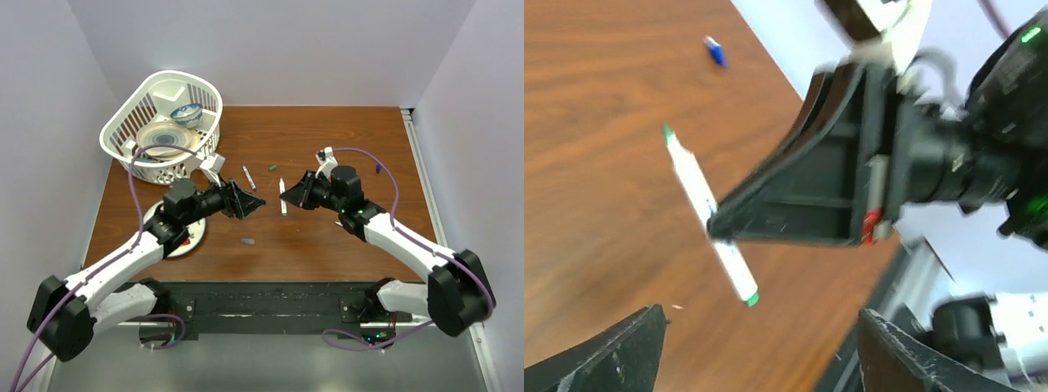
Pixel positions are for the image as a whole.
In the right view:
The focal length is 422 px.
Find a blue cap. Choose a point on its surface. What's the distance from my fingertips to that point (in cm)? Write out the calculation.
Where the fingertips would meet: at (758, 317), depth ≈ 14.8 cm
Blue cap: at (714, 53), depth ≈ 58.0 cm
Forward = object depth - fingertip depth = 58.0 - 14.8 = 43.2 cm
Right of the fingertips ≈ -8.6 cm
Down from the fingertips ≈ -29.5 cm
Total distance = √(forward² + right² + down²) = √(43.2² + (-8.6)² + (-29.5)²) = 53.0 cm
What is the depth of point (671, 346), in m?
0.364
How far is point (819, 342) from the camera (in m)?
0.491
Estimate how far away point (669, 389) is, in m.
0.347
